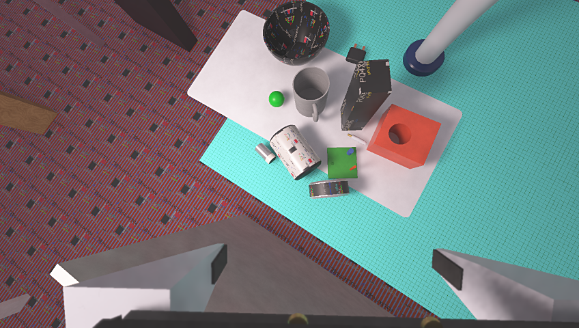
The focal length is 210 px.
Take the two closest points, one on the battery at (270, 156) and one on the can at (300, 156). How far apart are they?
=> Approximately 0.010m
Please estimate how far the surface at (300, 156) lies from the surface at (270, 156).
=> Approximately 0.088m
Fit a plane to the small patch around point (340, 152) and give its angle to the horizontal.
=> Approximately 0°
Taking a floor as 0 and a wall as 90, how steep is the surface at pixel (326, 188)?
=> Approximately 10°
